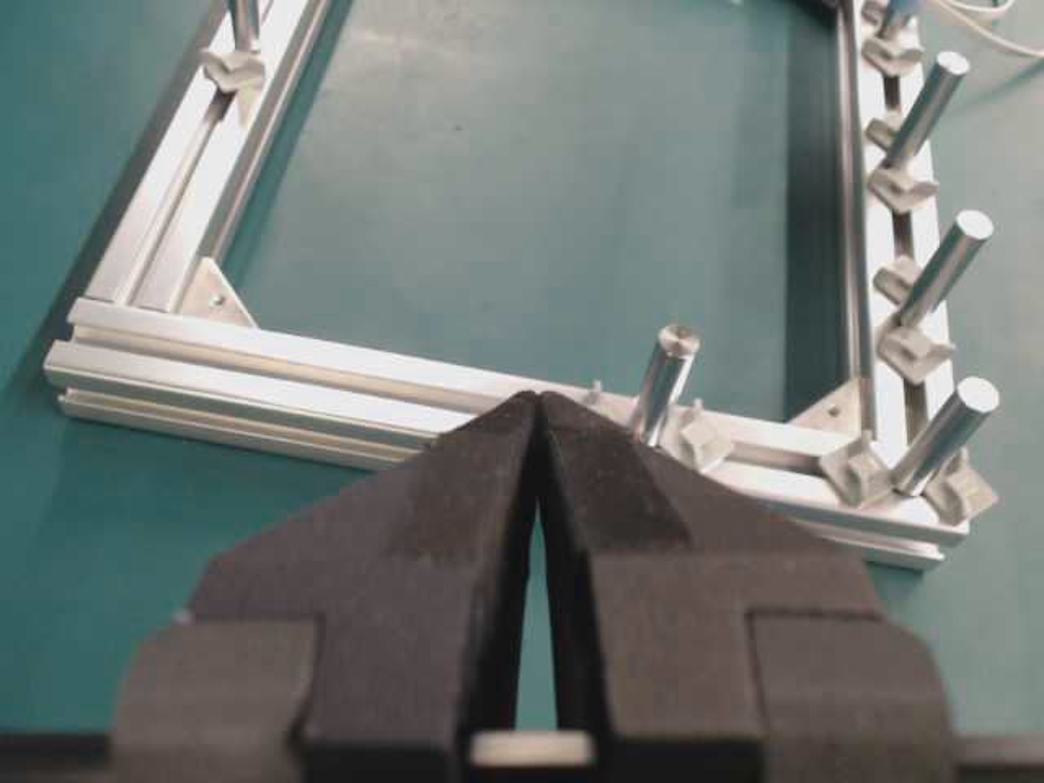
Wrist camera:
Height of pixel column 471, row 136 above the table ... 0.0 inches.
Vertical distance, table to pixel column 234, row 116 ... 0.9 inches.
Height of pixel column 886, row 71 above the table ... 1.2 inches.
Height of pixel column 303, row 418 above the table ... 0.9 inches.
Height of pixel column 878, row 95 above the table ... 1.1 inches.
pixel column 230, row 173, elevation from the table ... 0.9 inches.
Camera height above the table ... 12.3 inches.
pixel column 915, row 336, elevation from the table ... 1.2 inches.
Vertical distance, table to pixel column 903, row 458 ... 1.4 inches.
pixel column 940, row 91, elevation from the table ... 2.8 inches.
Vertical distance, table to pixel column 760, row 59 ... 0.0 inches.
